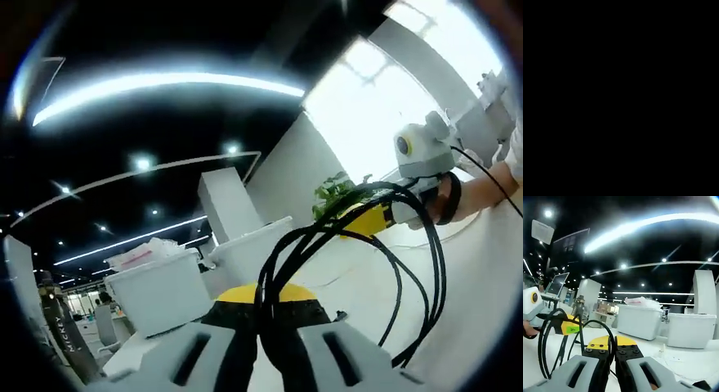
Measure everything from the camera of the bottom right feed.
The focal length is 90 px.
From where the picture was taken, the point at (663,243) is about 195.5 cm away.
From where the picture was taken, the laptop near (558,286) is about 63.9 cm away.
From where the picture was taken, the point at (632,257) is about 293.0 cm away.
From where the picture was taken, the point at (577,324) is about 16.5 cm away.
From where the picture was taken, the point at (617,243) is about 246.2 cm away.
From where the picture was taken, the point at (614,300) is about 558.9 cm away.
